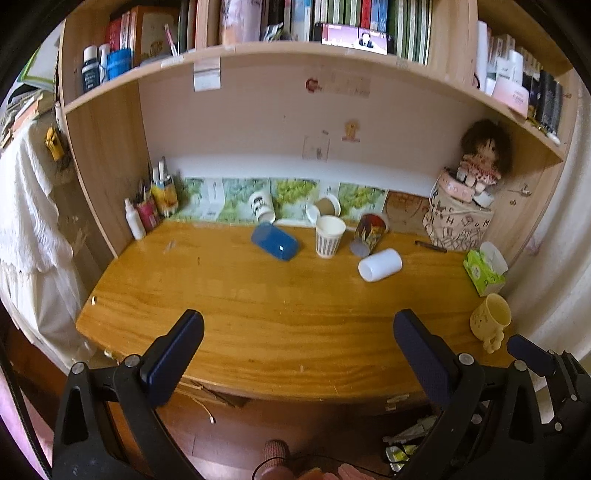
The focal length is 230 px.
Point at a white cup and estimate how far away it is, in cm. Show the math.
Position in the image: (331, 229)
Opposite edges: (330, 215), (330, 257)
Apparent span = 257 − 215 = 42 px
Actual span ≈ 10.1 cm
Depth = focal length × actual span ÷ apparent span = 230 × 10.1 ÷ 42 = 55.3 cm
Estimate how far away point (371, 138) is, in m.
0.544
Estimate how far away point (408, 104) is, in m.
0.462
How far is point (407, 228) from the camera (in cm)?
66.5
